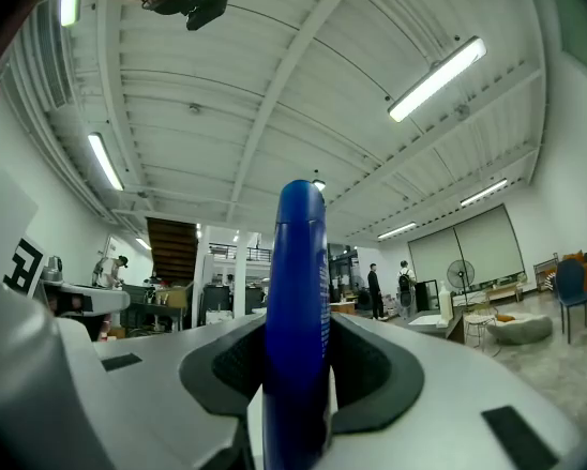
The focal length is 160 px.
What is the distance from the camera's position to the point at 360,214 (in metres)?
3.89

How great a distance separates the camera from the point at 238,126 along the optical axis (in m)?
1.68

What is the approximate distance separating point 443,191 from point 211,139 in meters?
4.51

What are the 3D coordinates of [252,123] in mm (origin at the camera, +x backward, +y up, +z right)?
(-1654, 1303, -497)

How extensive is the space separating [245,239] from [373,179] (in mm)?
3010

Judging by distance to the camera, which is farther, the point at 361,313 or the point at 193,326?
the point at 361,313

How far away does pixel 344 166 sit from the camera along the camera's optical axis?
91.92 inches

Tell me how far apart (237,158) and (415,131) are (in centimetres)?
250.8

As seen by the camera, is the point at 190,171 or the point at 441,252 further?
the point at 441,252

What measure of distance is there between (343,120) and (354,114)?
14.6 centimetres

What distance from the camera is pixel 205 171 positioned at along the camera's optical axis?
236.0 centimetres

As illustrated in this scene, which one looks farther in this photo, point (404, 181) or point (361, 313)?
point (361, 313)

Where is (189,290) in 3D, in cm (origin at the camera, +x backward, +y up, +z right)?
(-307.0, -119.3, -224.3)

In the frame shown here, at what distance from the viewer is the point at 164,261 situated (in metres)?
4.02

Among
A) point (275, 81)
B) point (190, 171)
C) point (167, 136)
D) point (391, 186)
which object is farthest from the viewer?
point (391, 186)

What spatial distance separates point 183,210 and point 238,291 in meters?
2.24

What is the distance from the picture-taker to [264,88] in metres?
1.27

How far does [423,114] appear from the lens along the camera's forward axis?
1335mm

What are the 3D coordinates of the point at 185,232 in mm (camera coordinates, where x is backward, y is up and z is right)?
(-3857, 48, -2834)

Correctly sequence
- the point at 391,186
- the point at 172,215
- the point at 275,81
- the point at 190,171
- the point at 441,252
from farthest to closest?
the point at 441,252 → the point at 172,215 → the point at 391,186 → the point at 190,171 → the point at 275,81

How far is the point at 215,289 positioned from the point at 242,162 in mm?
2725

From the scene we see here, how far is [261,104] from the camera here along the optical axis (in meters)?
1.37

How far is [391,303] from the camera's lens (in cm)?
494.0
